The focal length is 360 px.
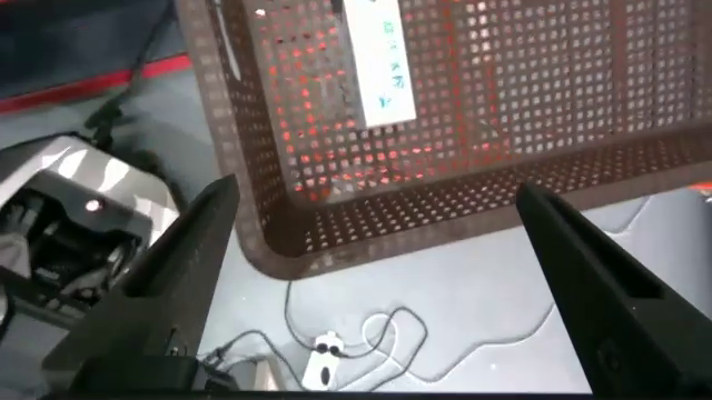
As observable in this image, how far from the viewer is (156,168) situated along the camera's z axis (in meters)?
0.97

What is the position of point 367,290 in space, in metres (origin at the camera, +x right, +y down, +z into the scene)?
(0.040, 0.271, 1.082)

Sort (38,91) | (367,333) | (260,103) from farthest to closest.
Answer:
1. (367,333)
2. (38,91)
3. (260,103)

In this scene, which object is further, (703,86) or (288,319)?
(288,319)

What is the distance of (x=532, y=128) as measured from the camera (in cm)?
33.9

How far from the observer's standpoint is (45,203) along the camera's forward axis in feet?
2.56

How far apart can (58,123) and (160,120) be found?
0.751ft

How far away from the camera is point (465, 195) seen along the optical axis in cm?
30.5

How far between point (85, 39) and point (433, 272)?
1.11 meters

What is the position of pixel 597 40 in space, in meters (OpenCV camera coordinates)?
(0.227, -0.148, 0.336)

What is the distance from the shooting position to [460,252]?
115.1 centimetres

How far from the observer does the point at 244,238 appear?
0.813ft

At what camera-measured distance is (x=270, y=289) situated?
1.01 metres

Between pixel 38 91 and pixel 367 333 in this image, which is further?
pixel 367 333

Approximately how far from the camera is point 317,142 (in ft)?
1.03

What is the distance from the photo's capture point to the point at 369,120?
0.962ft

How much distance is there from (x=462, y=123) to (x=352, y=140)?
0.10 meters

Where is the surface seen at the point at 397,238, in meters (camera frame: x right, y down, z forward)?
(0.032, 0.028, 0.266)

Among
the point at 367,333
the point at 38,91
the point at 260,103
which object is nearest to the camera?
the point at 260,103

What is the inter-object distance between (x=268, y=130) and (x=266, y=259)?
0.11m

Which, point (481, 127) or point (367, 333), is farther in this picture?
point (367, 333)

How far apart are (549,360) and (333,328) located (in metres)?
0.76

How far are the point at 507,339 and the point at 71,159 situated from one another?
1.34 meters
